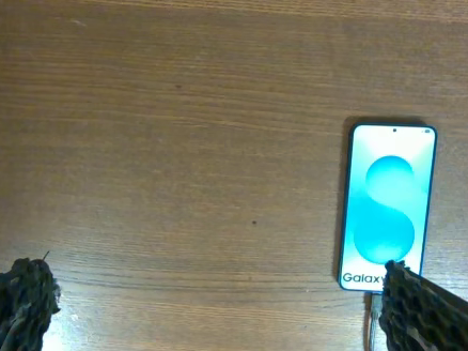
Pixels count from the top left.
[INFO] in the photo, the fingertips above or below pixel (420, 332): Above.
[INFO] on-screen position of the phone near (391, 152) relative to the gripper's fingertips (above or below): Above.
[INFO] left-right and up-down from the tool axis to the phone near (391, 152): Right by 0.151 m, down by 0.060 m.
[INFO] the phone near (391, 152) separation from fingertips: 0.268 m.
